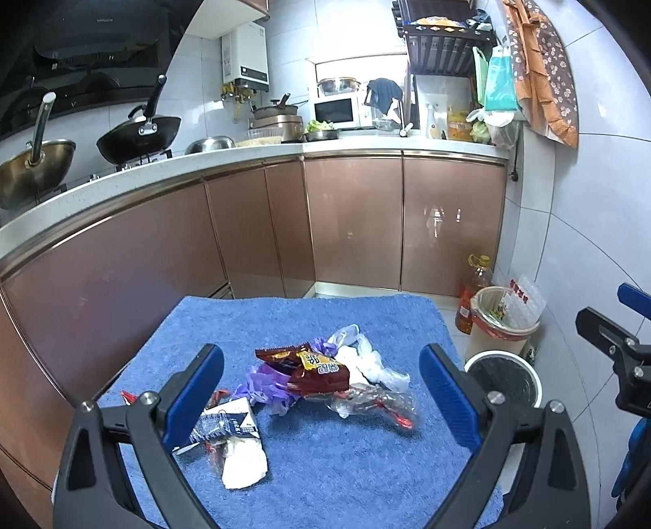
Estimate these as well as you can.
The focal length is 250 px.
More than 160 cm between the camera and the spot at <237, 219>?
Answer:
no
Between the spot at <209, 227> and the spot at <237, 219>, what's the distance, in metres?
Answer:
0.121 m
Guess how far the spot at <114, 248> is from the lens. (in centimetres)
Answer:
37.1 cm
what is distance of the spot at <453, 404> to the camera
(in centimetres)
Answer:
7.2 cm
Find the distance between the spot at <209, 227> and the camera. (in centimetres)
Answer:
62.7 cm
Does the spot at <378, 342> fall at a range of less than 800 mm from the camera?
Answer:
yes
